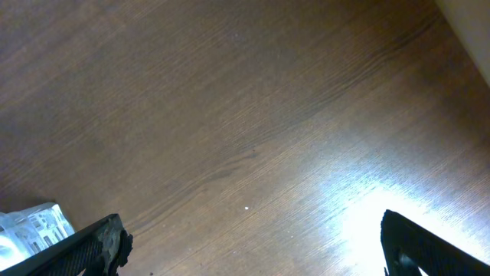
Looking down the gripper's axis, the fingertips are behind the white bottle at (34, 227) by 17.4 cm.
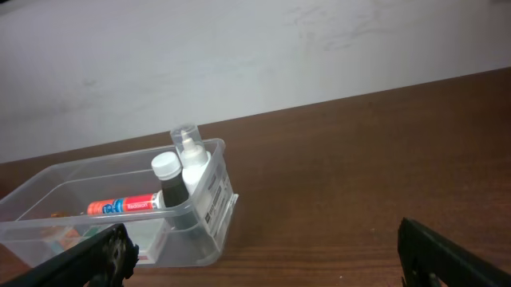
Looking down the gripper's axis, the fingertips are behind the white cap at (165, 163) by 17.6 cm.
